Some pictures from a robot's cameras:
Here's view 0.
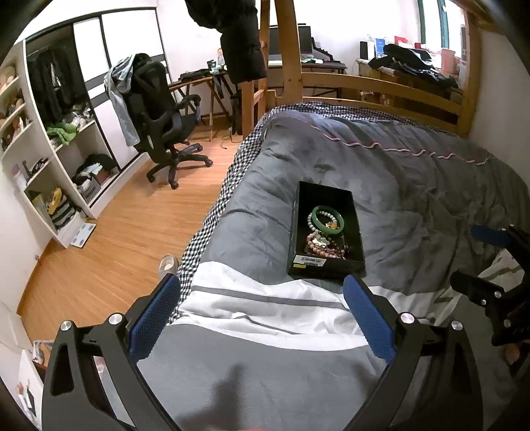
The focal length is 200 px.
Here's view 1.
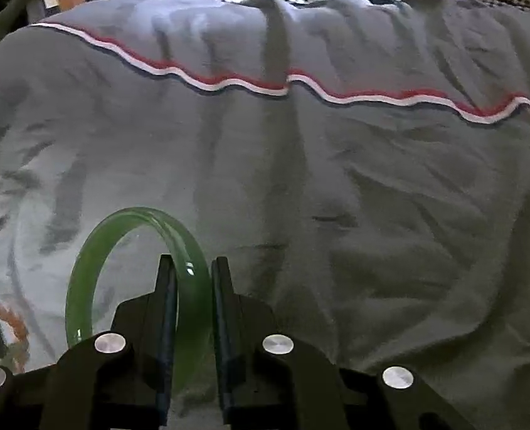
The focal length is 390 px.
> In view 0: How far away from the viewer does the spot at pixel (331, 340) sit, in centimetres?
20.4cm.
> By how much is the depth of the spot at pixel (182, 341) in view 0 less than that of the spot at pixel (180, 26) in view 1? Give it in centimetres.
23.0cm.
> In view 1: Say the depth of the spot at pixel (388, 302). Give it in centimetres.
20.8cm.
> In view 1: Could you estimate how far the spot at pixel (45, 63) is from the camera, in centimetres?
31.7cm.
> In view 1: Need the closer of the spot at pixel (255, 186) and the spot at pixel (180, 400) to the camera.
The spot at pixel (180, 400).
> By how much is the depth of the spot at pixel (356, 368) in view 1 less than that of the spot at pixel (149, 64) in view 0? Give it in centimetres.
66.2cm.
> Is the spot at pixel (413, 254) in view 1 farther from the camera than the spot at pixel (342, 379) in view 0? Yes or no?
Yes.
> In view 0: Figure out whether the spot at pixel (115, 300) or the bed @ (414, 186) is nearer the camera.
The bed @ (414, 186).
